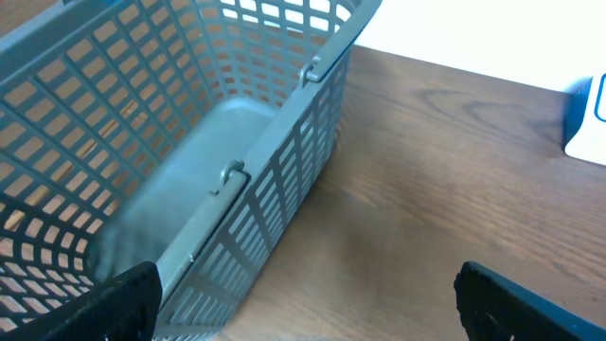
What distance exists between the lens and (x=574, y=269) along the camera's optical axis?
1.310 ft

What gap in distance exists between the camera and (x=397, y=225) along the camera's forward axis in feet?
1.47

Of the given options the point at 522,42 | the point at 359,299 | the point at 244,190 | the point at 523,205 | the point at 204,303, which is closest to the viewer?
the point at 244,190

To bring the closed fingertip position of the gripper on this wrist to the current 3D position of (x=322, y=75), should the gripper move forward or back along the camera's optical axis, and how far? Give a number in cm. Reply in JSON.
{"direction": "forward", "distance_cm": 12.6}

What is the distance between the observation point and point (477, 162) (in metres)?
0.49

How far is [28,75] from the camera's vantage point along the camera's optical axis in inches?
10.75

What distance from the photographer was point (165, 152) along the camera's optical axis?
1.626 ft

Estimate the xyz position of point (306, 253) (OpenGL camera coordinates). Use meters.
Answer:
(0.001, -0.117, -0.438)

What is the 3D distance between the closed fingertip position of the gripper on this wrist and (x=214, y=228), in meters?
0.09

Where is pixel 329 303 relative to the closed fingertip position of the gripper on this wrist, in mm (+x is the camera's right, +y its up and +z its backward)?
(31, -139, -305)

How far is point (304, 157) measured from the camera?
1.074 feet

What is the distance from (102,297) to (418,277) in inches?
16.01

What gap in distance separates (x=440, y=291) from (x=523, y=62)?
1.435ft

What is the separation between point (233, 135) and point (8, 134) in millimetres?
285

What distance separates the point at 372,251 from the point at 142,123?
1.216 feet

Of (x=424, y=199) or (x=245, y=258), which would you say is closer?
(x=245, y=258)

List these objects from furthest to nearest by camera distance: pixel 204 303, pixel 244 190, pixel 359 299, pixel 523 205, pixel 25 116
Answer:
pixel 523 205 > pixel 359 299 > pixel 25 116 > pixel 204 303 > pixel 244 190

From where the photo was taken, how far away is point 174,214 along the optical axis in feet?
1.50

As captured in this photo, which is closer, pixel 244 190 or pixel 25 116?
pixel 244 190

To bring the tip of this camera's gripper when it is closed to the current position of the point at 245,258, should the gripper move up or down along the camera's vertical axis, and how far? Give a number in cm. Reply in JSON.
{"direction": "down", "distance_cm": 5.4}

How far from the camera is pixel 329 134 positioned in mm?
393

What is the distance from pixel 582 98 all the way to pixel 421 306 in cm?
42.1

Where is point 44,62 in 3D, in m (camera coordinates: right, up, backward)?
(-0.241, 0.099, -0.280)

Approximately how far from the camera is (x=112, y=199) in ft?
1.43

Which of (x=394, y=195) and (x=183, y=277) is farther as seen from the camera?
(x=394, y=195)

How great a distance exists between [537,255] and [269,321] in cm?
37.0

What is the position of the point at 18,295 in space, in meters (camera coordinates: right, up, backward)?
(-0.235, -0.101, -0.249)
